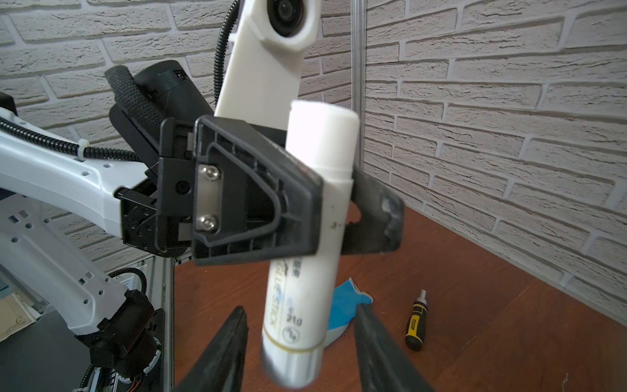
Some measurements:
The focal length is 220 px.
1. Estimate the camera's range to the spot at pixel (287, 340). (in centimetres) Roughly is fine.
Depth: 7 centimetres.
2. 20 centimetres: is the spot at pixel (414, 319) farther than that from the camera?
yes
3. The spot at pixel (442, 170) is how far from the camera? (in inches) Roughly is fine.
Around 24 inches.
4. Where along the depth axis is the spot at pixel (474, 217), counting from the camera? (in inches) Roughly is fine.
Depth: 23 inches.
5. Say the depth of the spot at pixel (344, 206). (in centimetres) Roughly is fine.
Maybe 7 centimetres.
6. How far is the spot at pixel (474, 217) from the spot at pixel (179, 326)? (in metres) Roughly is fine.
Somewhere around 0.75 metres.
